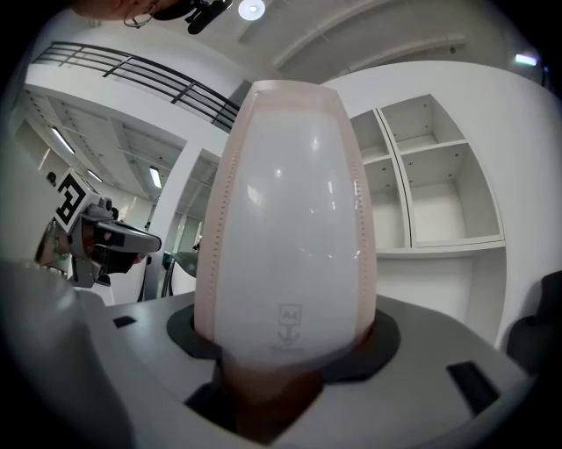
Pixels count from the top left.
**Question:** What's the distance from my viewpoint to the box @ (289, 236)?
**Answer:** Its depth is about 6.3 cm.

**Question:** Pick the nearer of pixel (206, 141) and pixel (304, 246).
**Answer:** Pixel (304, 246) is nearer the lens.

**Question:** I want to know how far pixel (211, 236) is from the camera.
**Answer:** Looks like 6.4 cm.

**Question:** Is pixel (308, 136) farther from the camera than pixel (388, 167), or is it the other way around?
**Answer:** The more distant is pixel (388, 167).

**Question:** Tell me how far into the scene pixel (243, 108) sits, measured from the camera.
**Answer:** 8.3 cm.

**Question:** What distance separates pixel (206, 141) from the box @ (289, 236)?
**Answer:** It's about 192.5 cm.

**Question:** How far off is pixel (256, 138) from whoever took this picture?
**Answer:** It's about 7.7 cm away.

